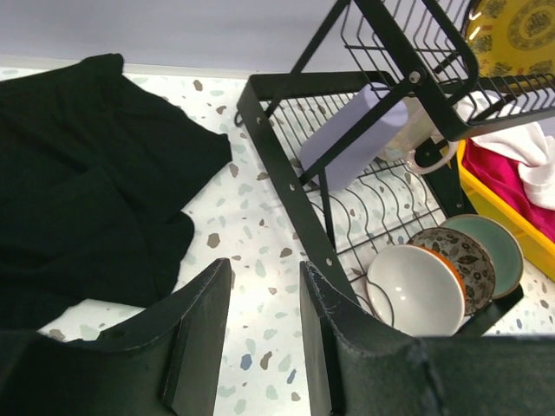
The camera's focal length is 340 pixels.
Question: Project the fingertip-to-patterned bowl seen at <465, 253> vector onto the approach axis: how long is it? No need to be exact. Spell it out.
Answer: one hundred seventy-three millimetres

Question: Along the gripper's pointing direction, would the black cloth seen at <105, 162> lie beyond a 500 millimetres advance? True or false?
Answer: false

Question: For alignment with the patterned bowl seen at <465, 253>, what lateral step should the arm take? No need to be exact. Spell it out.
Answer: right two hundred fifty-two millimetres

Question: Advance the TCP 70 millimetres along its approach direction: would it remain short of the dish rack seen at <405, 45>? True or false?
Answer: true

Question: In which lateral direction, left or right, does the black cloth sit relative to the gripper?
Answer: left

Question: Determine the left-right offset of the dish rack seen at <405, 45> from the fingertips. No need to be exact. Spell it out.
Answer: right one hundred millimetres

